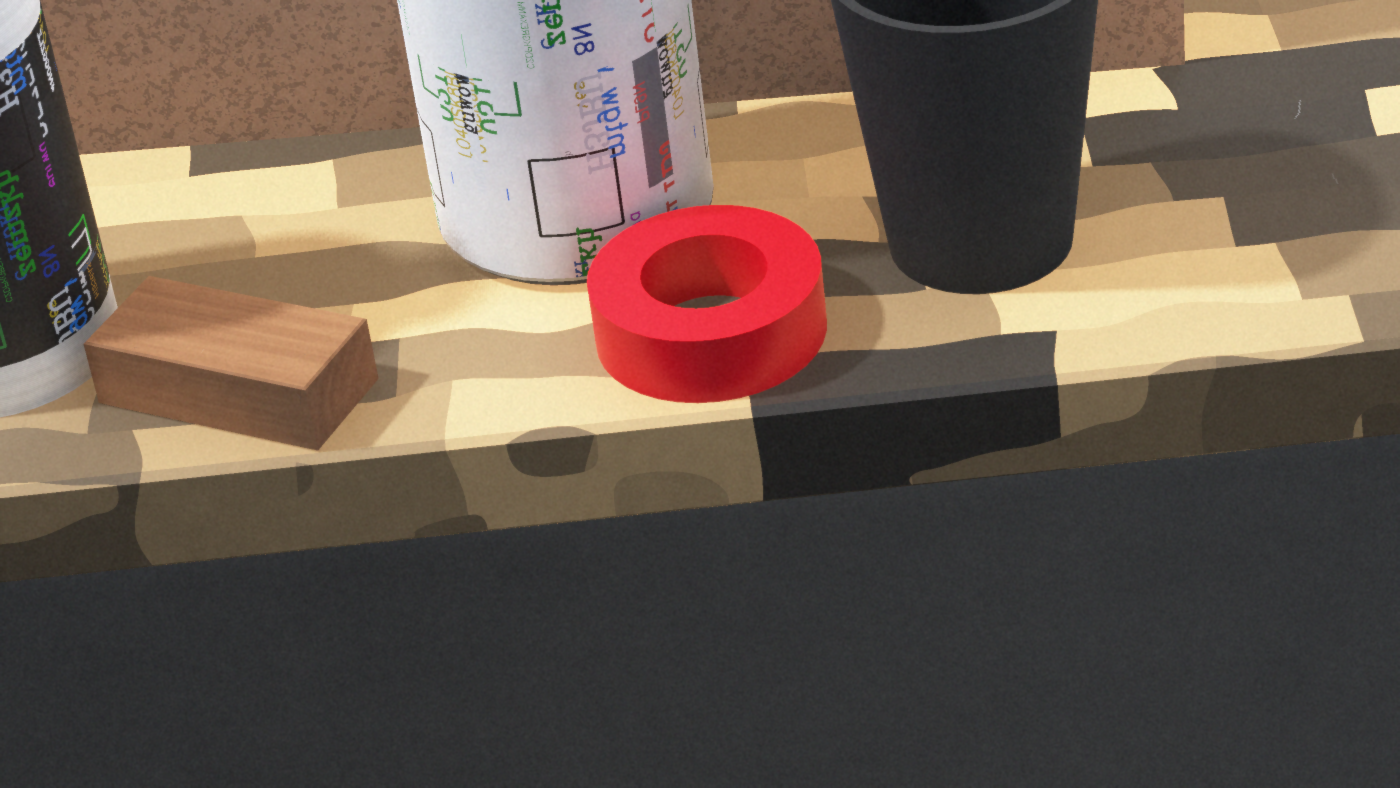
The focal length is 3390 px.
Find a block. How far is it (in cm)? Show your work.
Location: (232, 362)
Endpoints: (92, 334), (368, 389)
Size in the image = √((368 − 92)² + (389 − 334)²) = 281 px
Actual size ≈ 7.0 cm
Distance = focal length × actual size / size in the image = 3390 × 7.0 / 281 = 84.4 cm
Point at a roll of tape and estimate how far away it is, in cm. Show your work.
Location: (711, 337)
Endpoints: (591, 315), (823, 292)
Size in the image = √((823 − 591)² + (315 − 292)²) = 233 px
Actual size ≈ 5.7 cm
Distance = focal length × actual size / size in the image = 3390 × 5.7 / 233 = 82.9 cm
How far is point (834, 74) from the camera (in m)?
0.936
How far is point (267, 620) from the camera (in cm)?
177.9
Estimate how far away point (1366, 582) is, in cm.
171.4
